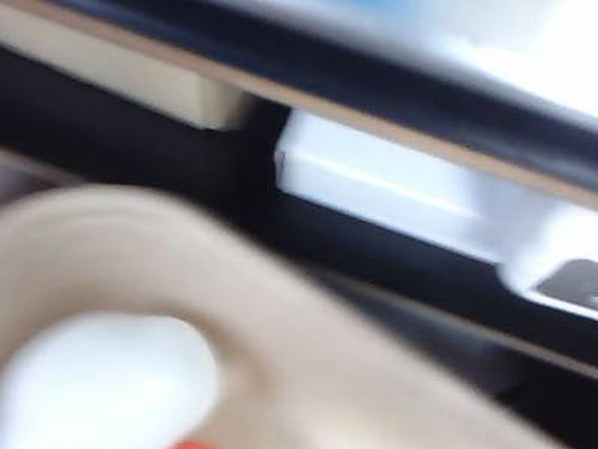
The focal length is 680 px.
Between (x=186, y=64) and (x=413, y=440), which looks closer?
(x=186, y=64)

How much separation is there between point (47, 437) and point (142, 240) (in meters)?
0.050

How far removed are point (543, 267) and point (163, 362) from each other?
3.42 inches

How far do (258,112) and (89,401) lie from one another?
82mm

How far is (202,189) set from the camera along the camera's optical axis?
0.553 ft

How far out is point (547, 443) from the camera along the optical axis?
145 millimetres

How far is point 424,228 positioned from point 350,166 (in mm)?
24

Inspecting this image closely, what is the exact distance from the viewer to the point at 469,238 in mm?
158

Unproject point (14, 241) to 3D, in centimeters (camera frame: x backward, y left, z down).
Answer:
(-15.5, 6.5, 0.4)

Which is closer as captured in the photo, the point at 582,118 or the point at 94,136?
the point at 582,118

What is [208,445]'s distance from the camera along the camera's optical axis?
0.172 meters

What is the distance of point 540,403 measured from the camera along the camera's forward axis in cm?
17.9

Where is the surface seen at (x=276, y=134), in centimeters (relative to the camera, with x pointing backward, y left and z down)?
(-17.4, 0.6, -2.3)

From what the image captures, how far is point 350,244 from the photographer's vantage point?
0.543 feet

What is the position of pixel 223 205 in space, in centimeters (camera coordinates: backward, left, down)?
(-16.7, 1.8, -0.5)

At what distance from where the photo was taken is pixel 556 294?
137 millimetres

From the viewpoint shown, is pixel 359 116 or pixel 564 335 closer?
pixel 359 116

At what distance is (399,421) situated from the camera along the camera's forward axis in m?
0.166

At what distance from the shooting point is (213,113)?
0.167 meters

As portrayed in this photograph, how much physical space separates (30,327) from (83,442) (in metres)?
0.030

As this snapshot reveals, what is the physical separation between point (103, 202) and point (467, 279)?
0.088m
